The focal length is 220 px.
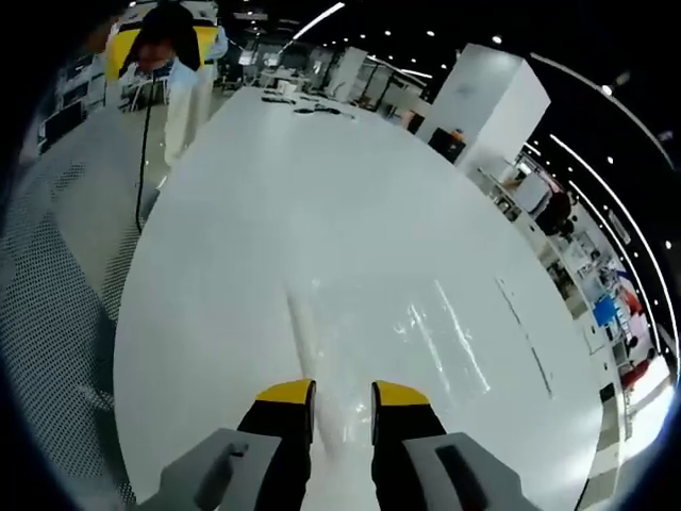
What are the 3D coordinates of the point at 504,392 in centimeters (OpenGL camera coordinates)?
(22.4, -16.3, -21.4)

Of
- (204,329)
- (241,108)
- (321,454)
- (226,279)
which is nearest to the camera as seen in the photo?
(321,454)

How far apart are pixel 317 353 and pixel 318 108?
1.072 m

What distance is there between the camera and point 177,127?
3.779ft

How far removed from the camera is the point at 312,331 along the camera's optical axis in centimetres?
19.4

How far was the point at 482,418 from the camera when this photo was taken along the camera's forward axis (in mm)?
182

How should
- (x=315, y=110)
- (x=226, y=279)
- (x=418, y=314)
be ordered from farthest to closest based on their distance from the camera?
(x=315, y=110), (x=418, y=314), (x=226, y=279)

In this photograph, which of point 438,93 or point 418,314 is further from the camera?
point 438,93

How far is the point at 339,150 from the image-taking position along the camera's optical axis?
50.8 cm

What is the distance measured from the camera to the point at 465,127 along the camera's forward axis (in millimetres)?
2064

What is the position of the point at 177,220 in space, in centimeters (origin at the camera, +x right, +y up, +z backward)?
(-19.6, 6.3, -21.0)

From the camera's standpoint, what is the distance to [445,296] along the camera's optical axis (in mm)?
290

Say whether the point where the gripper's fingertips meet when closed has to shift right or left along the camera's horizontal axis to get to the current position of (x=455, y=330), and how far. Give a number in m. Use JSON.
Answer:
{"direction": "right", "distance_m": 0.136}

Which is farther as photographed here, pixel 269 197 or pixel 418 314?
pixel 269 197

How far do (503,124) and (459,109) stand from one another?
0.642m

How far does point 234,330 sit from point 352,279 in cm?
13.6

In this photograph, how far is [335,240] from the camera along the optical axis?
0.924 feet

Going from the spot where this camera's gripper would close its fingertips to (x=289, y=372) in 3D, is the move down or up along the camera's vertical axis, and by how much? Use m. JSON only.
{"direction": "down", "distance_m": 0.023}

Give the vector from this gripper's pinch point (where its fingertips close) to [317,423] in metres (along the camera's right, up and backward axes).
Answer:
(-0.029, -0.059, -0.017)

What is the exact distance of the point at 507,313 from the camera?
0.329 m

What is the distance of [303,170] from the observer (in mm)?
373

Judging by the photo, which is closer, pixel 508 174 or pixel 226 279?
pixel 226 279

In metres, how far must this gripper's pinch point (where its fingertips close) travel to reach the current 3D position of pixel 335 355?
0.063

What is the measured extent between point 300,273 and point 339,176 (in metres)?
0.260

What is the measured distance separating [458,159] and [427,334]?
283.5 centimetres

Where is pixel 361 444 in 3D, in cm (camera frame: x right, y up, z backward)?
(1.6, -13.6, -14.1)

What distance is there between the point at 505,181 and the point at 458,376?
312.6cm
